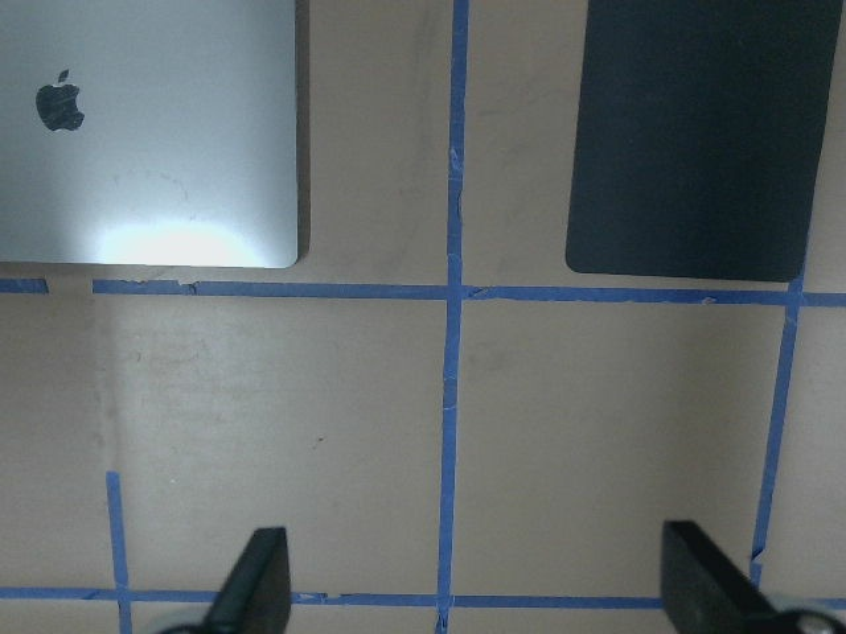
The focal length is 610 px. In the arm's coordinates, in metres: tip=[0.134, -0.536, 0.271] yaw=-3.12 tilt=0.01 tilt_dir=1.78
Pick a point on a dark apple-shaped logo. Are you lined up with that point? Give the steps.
Dark apple-shaped logo: at (54, 99)
Where the gripper would land: (442, 350)
Offset right in the image ≈ -0.247 m
Offset up in the image ≈ 0.173 m
Image right, in the arm's axes = (cos(yaw), sin(yaw)) = (cos(-3.12), sin(-3.12)) = (-1.000, -0.022)
Image up, in the arm's axes = (-sin(yaw), cos(yaw)) = (0.022, -1.000)
Move = offset right × image right + offset up × image up = -0.247 × (-1.000, -0.022) + 0.173 × (0.022, -1.000) = (0.251, -0.168) m
Goal = tip + move = (0.134, -0.536) + (0.251, -0.168) = (0.385, -0.704) m
Length of the move = √(0.251² + (-0.168)²) = 0.302 m
Lined up (within 0.02 m)? 0.302 ≥ 0.02, so no
